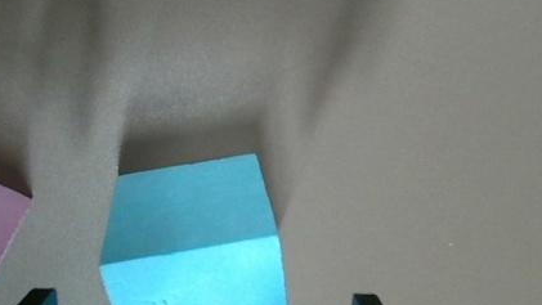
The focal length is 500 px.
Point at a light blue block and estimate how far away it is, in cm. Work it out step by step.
Location: (191, 254)
Opposite edges: (104, 283), (279, 253)
Size in pixels = √((279 − 104)² + (283 − 253)²) = 178 px
Real size ≈ 6.0 cm
Depth = focal length × real size ÷ size in pixels = 500 × 6.0 ÷ 178 = 16.9 cm
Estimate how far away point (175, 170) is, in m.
0.213
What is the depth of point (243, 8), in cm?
19.1
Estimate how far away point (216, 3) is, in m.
0.189
